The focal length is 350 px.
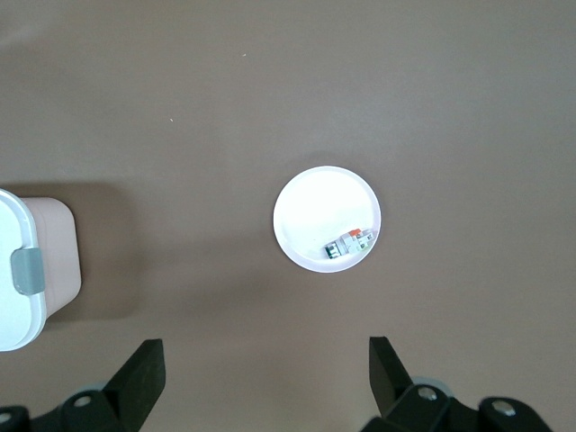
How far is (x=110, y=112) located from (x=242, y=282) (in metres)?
0.380

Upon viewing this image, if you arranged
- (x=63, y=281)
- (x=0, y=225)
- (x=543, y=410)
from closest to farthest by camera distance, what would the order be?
1. (x=0, y=225)
2. (x=63, y=281)
3. (x=543, y=410)

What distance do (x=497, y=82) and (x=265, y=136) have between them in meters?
0.401

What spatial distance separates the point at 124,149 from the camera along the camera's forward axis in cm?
61.2

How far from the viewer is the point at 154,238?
24.79 inches

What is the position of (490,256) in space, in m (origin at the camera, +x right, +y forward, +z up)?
(0.358, 0.616, -0.071)

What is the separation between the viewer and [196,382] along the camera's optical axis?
0.660 metres

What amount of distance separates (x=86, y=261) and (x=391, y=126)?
1.962ft

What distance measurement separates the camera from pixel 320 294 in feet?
2.076

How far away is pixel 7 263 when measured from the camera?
0.477m

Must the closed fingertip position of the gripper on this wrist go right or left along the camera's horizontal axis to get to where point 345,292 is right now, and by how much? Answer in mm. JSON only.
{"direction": "right", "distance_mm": 111}

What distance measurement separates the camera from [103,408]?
0.100 m

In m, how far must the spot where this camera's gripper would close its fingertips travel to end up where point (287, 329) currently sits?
0.501

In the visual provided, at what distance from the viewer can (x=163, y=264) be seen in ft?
2.082

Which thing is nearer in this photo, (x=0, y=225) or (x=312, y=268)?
(x=0, y=225)

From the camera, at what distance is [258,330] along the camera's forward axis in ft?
2.113

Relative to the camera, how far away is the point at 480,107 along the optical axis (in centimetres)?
58.7

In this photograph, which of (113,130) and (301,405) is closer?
(113,130)

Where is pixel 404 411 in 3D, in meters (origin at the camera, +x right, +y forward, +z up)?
(0.032, 0.096, -0.054)

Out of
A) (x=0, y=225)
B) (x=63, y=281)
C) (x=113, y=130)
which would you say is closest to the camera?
(x=0, y=225)

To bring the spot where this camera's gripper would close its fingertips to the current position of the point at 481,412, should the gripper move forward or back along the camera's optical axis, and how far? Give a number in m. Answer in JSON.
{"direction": "back", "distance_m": 0.066}

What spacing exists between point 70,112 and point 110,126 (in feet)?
0.244

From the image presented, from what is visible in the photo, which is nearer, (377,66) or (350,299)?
(377,66)

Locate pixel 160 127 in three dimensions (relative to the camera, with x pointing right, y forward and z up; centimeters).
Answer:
(-22.6, 60.6, 15.7)

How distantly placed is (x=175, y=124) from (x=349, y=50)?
0.323 m

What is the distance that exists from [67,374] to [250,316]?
0.379m

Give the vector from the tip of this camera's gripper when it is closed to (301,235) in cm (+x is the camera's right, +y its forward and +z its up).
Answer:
(3.0, 45.4, 2.8)
